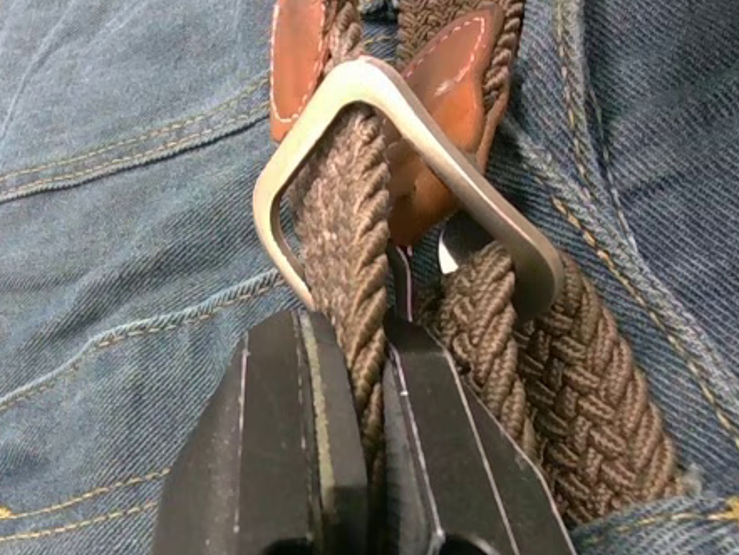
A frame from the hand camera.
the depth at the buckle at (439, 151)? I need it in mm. about 87 millimeters
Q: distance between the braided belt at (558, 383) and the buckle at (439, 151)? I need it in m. about 0.034 meters
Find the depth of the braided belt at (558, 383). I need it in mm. about 90 millimeters
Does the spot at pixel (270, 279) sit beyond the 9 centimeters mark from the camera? yes
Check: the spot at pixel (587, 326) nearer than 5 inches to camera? yes
